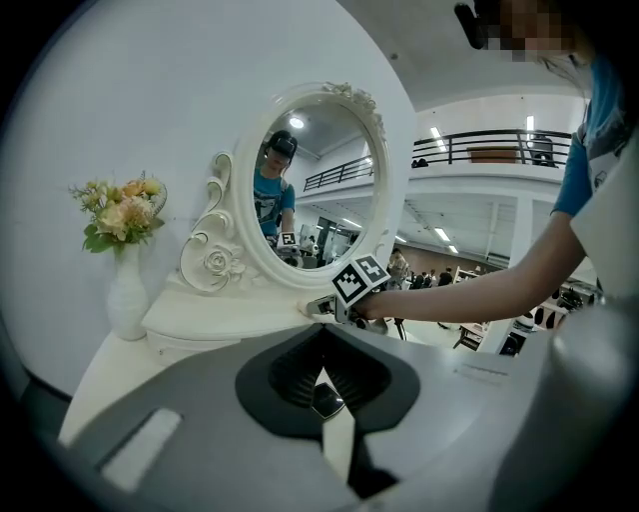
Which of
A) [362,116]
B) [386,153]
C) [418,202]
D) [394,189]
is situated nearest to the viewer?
[362,116]

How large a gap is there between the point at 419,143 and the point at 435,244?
3190 mm

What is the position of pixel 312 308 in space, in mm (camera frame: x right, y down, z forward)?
(-22, 136, 360)

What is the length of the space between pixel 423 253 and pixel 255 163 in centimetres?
552.4

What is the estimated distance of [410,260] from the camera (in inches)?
184.53

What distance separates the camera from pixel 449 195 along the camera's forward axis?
1902 millimetres

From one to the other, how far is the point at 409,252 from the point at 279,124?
213.65 inches

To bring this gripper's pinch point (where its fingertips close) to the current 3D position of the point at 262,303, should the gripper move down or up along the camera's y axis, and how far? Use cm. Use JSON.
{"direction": "down", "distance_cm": 7.6}

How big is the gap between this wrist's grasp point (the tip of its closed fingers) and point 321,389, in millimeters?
260

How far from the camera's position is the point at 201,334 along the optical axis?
0.20 metres

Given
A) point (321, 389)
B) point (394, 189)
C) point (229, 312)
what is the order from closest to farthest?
point (321, 389), point (229, 312), point (394, 189)

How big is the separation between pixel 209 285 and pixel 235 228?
0.15 meters

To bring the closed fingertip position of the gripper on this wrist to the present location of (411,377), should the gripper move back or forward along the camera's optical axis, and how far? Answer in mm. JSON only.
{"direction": "back", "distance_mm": 66}

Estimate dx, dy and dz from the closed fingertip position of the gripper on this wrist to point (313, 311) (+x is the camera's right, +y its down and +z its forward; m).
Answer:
(-0.028, 0.091, 0.253)

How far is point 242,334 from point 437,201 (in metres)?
3.31

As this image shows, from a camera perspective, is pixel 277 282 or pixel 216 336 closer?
pixel 216 336

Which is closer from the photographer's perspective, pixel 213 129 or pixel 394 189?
pixel 213 129

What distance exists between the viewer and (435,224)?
3.49 metres

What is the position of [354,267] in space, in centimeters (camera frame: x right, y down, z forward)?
(5.8, 2.4, 25.1)

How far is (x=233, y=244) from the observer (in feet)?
1.03

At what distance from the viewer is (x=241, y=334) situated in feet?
0.80

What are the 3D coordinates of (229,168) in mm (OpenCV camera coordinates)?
(-194, -180, 266)

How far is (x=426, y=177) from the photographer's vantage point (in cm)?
209.3

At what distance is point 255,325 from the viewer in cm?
27.7

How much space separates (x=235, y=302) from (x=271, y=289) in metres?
0.10

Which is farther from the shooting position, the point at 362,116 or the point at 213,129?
the point at 362,116

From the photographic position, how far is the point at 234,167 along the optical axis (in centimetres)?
26.9
